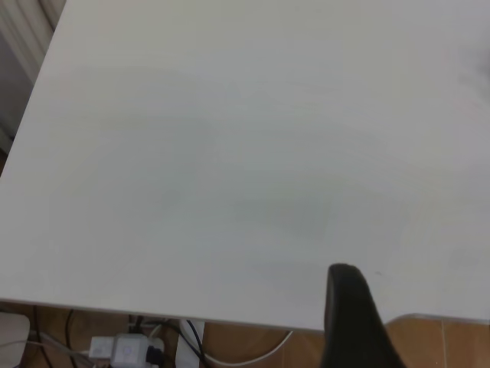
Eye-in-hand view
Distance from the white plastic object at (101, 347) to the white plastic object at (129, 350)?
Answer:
7.4 centimeters
